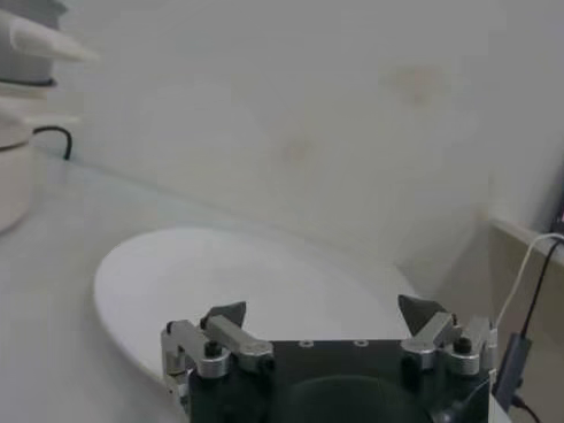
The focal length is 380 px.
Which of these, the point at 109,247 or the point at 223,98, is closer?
the point at 109,247

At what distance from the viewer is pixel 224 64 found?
634mm

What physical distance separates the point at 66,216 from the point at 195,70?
12.32 inches

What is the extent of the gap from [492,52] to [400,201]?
0.996 feet

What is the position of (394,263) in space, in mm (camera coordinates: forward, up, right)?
(726, -102, 221)

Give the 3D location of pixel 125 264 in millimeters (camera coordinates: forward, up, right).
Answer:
(367, -51, -147)

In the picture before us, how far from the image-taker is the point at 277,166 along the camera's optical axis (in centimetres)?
67.4

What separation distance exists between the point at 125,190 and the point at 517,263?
0.737 m

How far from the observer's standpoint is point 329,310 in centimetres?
44.3

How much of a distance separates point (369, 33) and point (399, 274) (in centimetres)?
42.1

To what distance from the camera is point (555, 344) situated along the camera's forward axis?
0.754 m

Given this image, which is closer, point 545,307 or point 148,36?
point 148,36

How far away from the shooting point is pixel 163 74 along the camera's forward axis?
63.5 cm

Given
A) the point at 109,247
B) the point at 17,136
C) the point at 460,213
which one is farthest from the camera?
the point at 460,213

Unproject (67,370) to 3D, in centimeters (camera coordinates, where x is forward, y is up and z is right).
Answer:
(25.8, -10.6, -14.2)

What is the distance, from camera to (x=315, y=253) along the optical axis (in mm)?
637

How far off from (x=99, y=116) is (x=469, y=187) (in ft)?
2.192

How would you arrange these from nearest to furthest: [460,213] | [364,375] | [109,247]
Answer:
[364,375], [109,247], [460,213]

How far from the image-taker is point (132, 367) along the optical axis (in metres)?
0.277

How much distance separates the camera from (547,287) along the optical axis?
0.721 metres

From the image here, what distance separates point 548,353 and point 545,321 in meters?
0.081

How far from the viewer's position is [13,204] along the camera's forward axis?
0.379 meters

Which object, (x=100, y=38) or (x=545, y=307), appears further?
(x=545, y=307)
